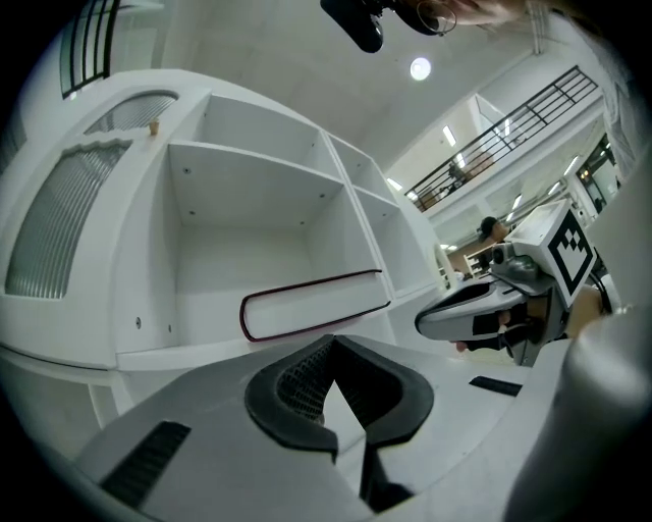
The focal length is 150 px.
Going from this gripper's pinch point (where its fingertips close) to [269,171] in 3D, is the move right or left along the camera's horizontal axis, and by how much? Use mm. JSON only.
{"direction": "left", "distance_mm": 132}

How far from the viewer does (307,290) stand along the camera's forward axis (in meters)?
0.157

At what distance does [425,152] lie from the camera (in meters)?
3.734

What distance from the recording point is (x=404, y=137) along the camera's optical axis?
3224 millimetres

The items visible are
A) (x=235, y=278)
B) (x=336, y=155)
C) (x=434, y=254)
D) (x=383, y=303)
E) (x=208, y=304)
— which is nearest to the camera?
(x=383, y=303)

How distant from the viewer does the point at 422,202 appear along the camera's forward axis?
369.9cm

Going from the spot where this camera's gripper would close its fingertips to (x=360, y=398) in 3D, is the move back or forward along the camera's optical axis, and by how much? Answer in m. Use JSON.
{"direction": "back", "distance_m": 0.034}

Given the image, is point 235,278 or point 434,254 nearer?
point 235,278

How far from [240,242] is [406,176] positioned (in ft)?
17.876

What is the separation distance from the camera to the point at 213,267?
0.344m

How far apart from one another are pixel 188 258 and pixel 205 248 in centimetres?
5.0

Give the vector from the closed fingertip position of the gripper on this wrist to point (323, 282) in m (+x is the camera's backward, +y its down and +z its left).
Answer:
(-0.053, -0.030, 0.013)

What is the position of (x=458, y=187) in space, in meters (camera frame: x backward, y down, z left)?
(-2.809, -1.756, -3.114)

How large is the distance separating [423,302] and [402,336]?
175 millimetres

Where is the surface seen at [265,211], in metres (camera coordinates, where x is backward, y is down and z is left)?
(-0.396, -0.135, 0.172)

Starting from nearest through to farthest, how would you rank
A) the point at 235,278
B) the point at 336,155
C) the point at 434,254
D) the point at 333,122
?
the point at 235,278 < the point at 336,155 < the point at 434,254 < the point at 333,122

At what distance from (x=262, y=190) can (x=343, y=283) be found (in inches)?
11.86

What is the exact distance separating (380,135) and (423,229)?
392.2 cm

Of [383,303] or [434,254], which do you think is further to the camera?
[434,254]

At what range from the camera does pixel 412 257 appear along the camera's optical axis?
0.522 metres

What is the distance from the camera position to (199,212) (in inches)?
12.32

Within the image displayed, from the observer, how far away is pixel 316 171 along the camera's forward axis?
1.092 ft

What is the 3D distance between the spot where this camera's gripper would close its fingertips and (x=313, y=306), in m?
0.049

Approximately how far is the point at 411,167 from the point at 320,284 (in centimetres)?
560.6

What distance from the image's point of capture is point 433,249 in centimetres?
138.0

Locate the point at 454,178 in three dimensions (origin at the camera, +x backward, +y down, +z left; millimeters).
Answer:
(-2946, -2053, -3174)
